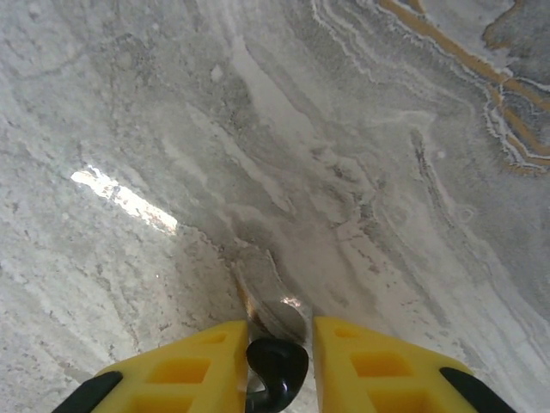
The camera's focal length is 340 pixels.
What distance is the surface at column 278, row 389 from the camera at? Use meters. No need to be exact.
0.08 meters
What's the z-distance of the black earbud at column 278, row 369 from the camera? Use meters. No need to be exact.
0.08 meters
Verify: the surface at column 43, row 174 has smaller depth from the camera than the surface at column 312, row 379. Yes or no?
yes
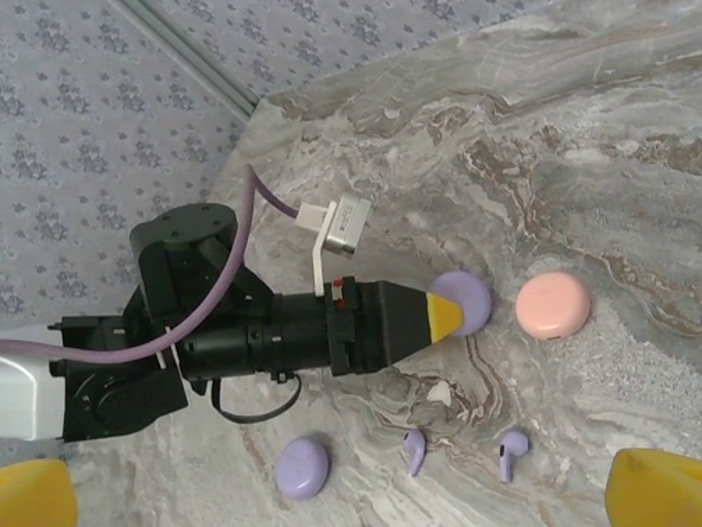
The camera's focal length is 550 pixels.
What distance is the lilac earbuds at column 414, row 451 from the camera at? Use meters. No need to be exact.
0.40 meters
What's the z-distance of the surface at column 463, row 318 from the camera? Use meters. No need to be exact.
0.40 meters
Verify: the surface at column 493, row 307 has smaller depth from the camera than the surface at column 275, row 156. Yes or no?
yes
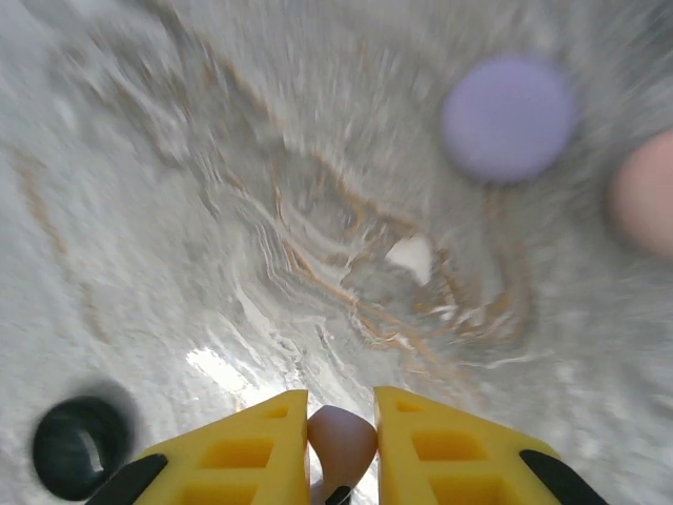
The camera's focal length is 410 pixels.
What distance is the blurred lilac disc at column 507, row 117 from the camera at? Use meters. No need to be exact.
0.16 meters
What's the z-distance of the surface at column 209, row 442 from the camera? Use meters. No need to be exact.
0.07 meters
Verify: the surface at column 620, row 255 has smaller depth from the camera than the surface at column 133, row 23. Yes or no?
yes
